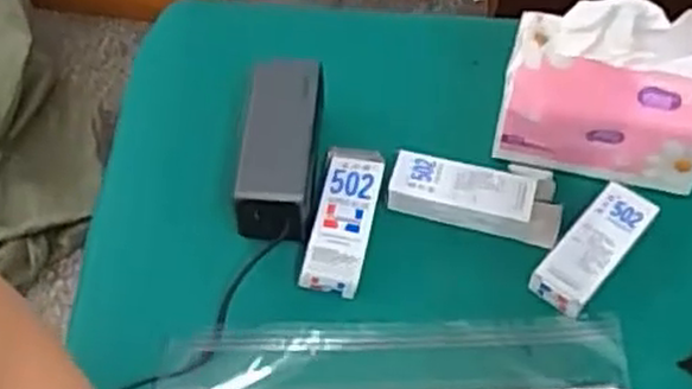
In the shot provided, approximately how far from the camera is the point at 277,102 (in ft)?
2.03

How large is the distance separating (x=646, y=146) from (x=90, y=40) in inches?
54.88

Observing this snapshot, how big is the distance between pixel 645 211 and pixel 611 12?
141mm

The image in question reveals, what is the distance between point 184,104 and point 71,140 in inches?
32.53

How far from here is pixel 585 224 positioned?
60.8 centimetres

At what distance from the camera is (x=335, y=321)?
584 mm

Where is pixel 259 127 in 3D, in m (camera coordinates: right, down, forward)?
(-0.059, -0.045, 0.608)

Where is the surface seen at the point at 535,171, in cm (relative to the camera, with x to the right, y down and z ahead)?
(14.0, -1.7, 65.6)

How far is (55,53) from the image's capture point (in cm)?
178.4

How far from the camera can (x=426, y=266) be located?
0.61m

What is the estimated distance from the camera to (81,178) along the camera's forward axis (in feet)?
4.93

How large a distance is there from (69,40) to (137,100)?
106.9cm

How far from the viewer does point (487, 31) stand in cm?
75.3

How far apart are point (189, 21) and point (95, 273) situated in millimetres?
241

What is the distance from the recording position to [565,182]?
65.3 centimetres

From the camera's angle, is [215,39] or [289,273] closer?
[289,273]

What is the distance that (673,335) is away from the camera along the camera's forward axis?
584mm

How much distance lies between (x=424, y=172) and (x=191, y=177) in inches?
9.28

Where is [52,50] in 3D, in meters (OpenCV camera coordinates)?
(-0.587, -0.287, 1.782)
